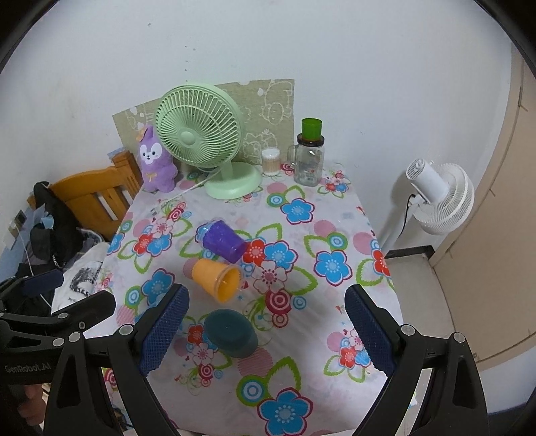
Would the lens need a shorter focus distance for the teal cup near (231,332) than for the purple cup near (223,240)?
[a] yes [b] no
a
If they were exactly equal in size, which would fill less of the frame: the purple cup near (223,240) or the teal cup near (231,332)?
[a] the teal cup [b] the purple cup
b
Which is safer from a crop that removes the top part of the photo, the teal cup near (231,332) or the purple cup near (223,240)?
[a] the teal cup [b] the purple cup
a
